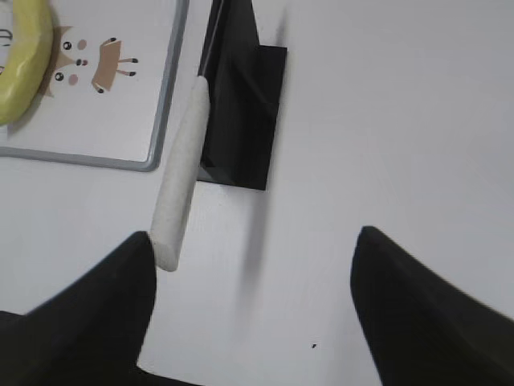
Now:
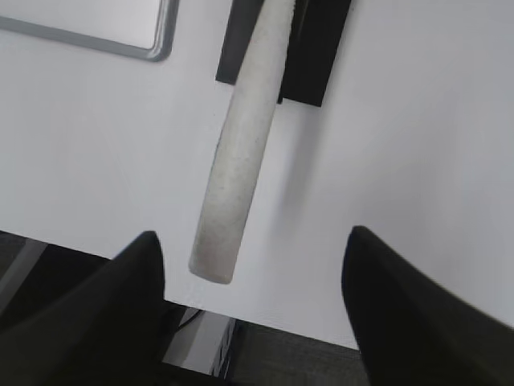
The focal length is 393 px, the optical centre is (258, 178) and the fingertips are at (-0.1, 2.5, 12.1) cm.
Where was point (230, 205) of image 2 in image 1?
[172, 191]
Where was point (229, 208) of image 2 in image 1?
[171, 193]
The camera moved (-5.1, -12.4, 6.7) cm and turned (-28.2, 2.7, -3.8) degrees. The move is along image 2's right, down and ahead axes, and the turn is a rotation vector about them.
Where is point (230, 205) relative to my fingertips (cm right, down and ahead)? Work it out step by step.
In image 1: (172, 191)
Lens distortion: small
With the camera's turn undone = (172, 191) rotated by (28.2, -2.7, 3.8) degrees = (147, -25)
Parallax in y = -25 - 205 = -230 px
Pixels from centre = -25 - 178 = -203 px
Depth = (focal length * move down - pixels from centre * move ahead) / parallax = (393 * (-12.4) - (-203) * 6.7) / (-230) = (-4873.2 - (-1360.1)) / (-230) = -3513.1 / (-230) = 15.3 cm
Right of the camera = (x - centre x) * depth / focal length = (230 - 258) * 15.3 / 393 = -1.1 cm
Down from the camera = (y - centre y) * depth / focal length = (205 - 178) * 15.3 / 393 = 1.1 cm
From the fingertips = (right, down, depth) - fingertips = (-1.1, 1.1, 15.3) - (-0.1, 2.5, 12.1) = (-1.0, -1.4, 3.2) cm
Between the fingers? no
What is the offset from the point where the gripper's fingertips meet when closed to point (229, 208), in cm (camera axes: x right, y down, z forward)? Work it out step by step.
In image 1: (171, 193)
Lens distortion: small
With the camera's turn undone = (171, 193) rotated by (28.2, -2.7, 3.8) degrees = (146, -23)
Parallax in y = -23 - 208 = -231 px
Pixels from centre = -23 - 178 = -201 px
Depth = (focal length * move down - pixels from centre * move ahead) / parallax = (393 * (-12.4) - (-201) * 6.7) / (-231) = (-4873.2 - (-1346.7)) / (-231) = -3526.5 / (-231) = 15.3 cm
Right of the camera = (x - centre x) * depth / focal length = (229 - 258) * 15.3 / 393 = -1.1 cm
Down from the camera = (y - centre y) * depth / focal length = (208 - 178) * 15.3 / 393 = 1.2 cm
From the fingertips = (right, down, depth) - fingertips = (-1.1, 1.2, 15.3) - (-0.1, 2.5, 12.1) = (-1.0, -1.3, 3.2) cm
Between the fingers? no
